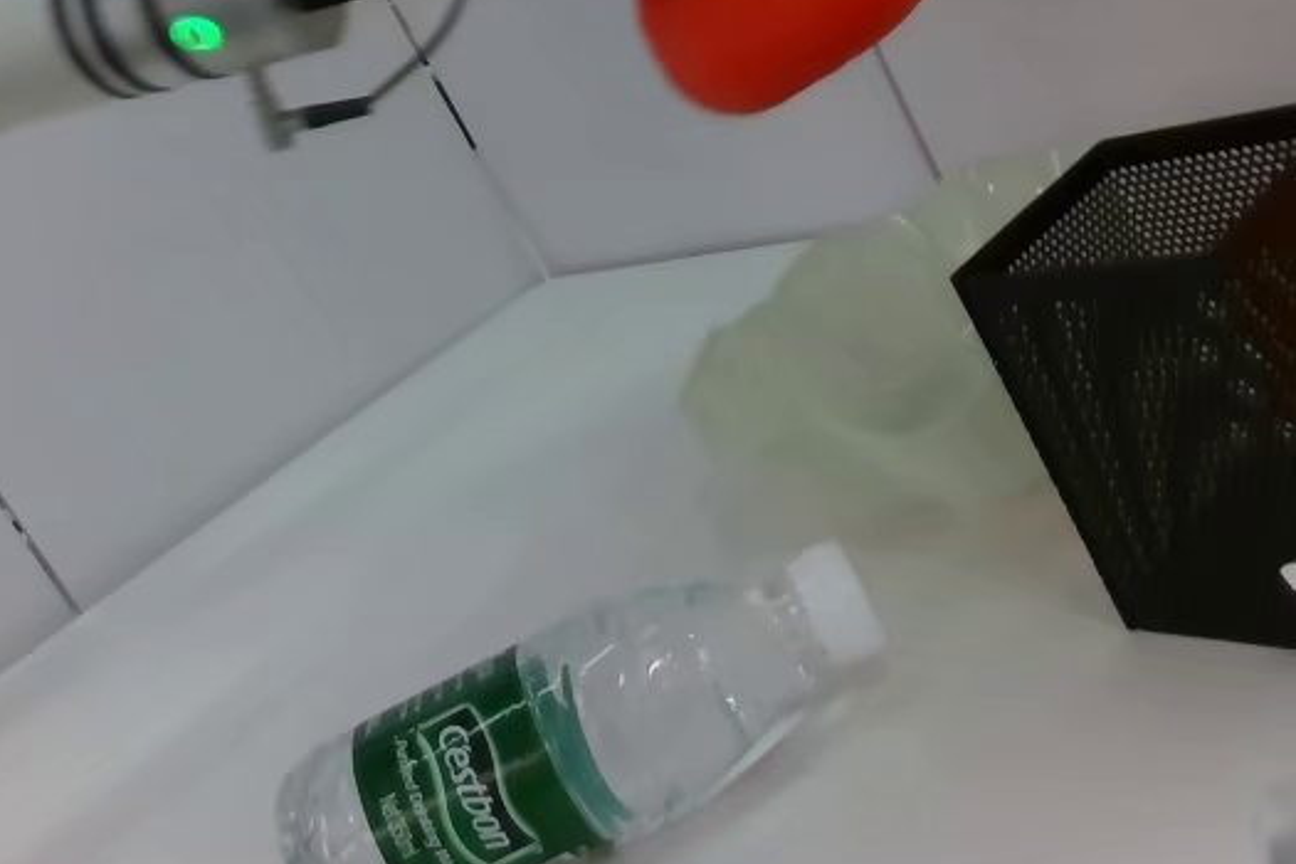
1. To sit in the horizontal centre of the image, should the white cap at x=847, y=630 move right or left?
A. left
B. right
A
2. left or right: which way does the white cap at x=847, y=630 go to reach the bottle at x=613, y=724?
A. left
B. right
A
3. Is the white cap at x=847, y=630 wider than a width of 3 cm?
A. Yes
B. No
B
